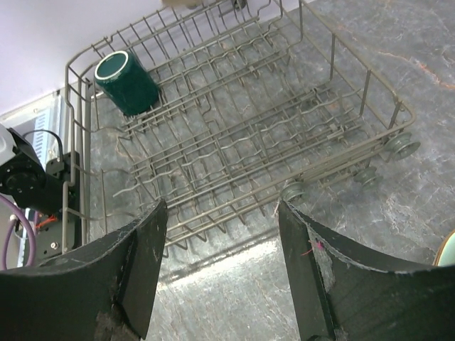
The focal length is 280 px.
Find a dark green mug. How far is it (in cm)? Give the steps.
Position in the image: (126, 84)
Edges: (109, 97), (143, 69)
Apparent span = √((143 - 109)² + (97 - 69)²) = 44 px
Real span ≈ 8.1 cm
Distance from the camera = focal length · real span / apparent span = 280 · 8.1 / 44 = 51.5 cm
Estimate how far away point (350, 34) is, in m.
0.49
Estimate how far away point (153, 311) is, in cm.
36.9
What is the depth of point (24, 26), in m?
0.53
